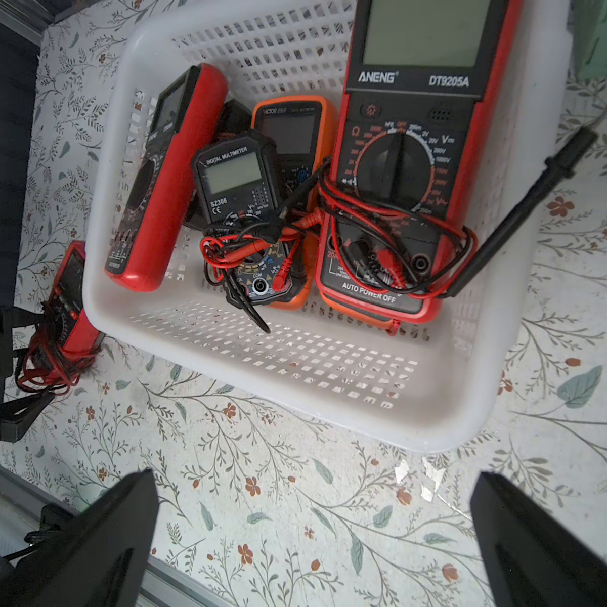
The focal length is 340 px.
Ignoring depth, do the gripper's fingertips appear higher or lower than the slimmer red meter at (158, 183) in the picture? Lower
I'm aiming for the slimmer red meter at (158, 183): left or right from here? left
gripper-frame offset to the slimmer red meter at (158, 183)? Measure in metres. left: 0.134, then up: 0.041, then forward: 0.227
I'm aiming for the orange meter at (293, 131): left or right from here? left
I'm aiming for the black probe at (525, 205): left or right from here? right
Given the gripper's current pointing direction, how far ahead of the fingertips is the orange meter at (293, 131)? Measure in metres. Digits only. 0.271
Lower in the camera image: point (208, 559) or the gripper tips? Point (208, 559)
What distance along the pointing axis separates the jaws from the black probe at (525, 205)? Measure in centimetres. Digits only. 9.0
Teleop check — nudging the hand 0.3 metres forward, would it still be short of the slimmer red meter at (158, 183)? No
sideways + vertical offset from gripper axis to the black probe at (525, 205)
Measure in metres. right: 0.091, then up: 0.055
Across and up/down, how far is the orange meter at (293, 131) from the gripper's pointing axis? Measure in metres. left: 0.025, then up: 0.076
